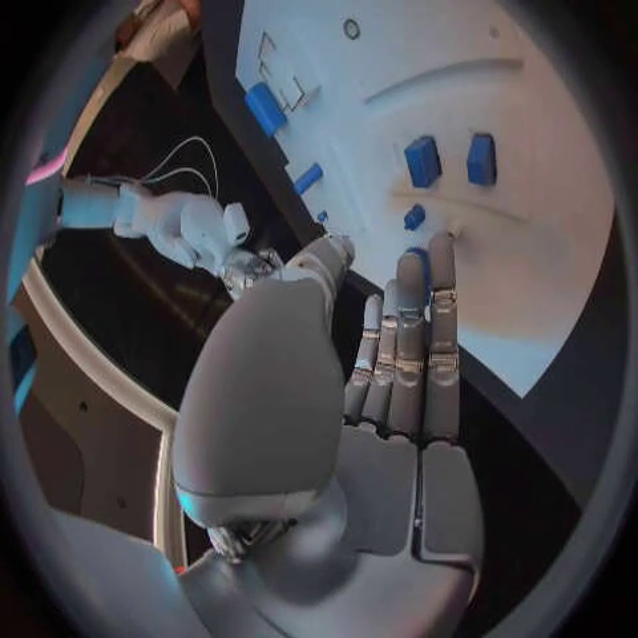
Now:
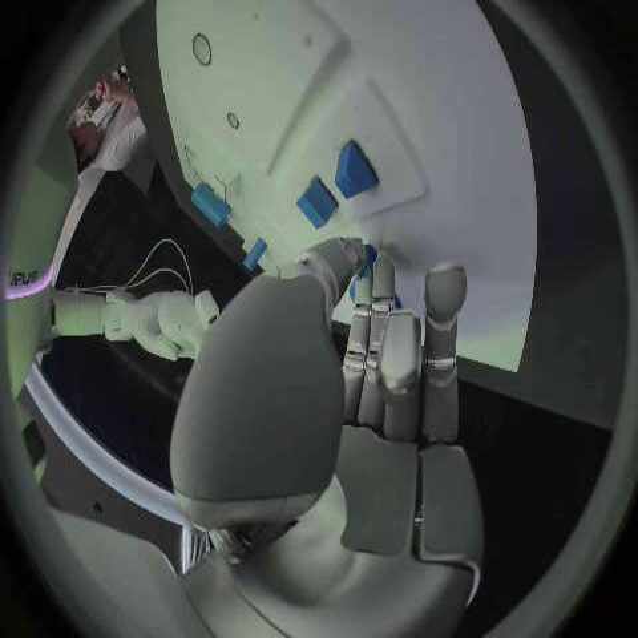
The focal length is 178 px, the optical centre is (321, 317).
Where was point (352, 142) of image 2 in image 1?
[489, 138]
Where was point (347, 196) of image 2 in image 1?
[471, 179]
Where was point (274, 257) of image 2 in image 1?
[327, 191]
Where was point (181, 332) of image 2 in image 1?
[203, 240]
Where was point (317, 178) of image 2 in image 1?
[431, 138]
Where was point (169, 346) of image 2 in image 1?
[187, 251]
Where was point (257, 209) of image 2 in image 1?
[327, 132]
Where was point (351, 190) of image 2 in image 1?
[478, 179]
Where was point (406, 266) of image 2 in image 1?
[473, 262]
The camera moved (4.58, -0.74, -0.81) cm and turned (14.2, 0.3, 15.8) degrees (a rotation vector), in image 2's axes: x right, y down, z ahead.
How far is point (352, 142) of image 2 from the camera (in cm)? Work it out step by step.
Same point in image 1: (489, 138)
Lens distortion: too large to triangulate
Depth ≈ 7.5 cm
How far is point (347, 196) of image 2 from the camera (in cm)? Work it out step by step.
Same point in image 1: (471, 179)
Lens distortion: too large to triangulate
Depth ≈ 8.2 cm
